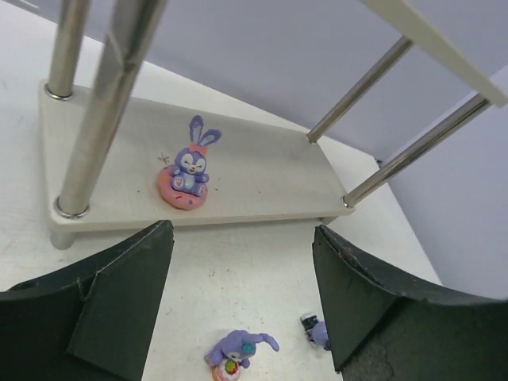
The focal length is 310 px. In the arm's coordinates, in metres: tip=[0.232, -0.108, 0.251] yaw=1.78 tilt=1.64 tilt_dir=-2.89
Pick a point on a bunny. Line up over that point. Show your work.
Bunny: at (189, 180)
Going straight down, the gripper lands at: (110, 355)
Error right in the picture ≈ 0.012 m
Error up in the picture ≈ 0.165 m
Picture right, in the arm's axes = (cos(yaw), sin(yaw)) = (cos(1.78), sin(1.78)) = (-0.208, 0.978)
Picture up, in the arm's axes = (-sin(yaw), cos(yaw)) = (-0.978, -0.208)
Move = error right × picture right + error up × picture up = 0.012 × (-0.208, 0.978) + 0.165 × (-0.978, -0.208) = (-0.164, -0.023) m
Target = tip + move = (0.232, -0.108) + (-0.164, -0.023) = (0.068, -0.131) m
Length of the move = √((-0.164)² + (-0.023)²) = 0.166 m
Lined up to begin with (within 0.02 m)? 0.166 ≥ 0.02, so no
